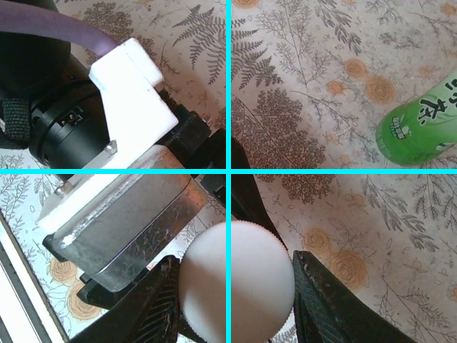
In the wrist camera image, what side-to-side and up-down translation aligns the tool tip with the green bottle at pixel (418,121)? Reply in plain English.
Move 171 mm right and 0 mm up.
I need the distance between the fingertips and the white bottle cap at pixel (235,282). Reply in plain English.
About 9 mm straight-line.
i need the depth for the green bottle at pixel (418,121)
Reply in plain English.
The depth is 254 mm.
